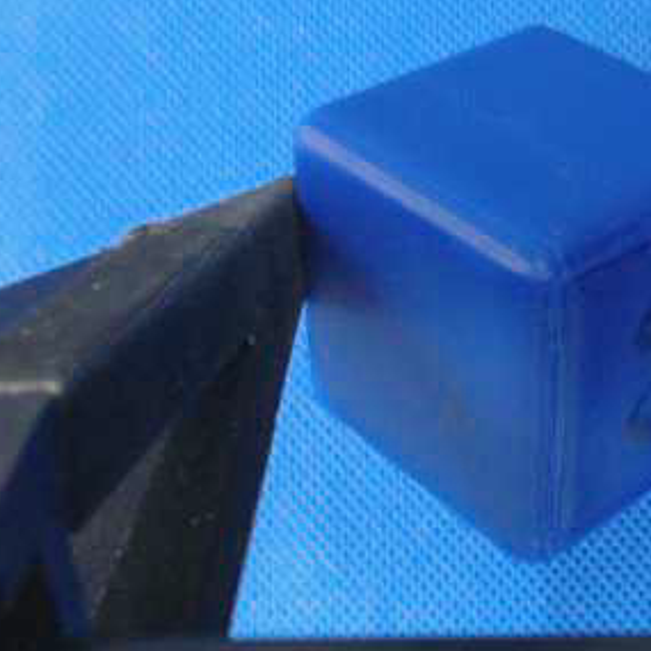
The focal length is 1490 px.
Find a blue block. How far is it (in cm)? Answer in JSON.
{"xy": [537, 309], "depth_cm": 12.7}
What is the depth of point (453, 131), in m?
0.14
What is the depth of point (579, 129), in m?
0.14
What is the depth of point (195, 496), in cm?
12.7
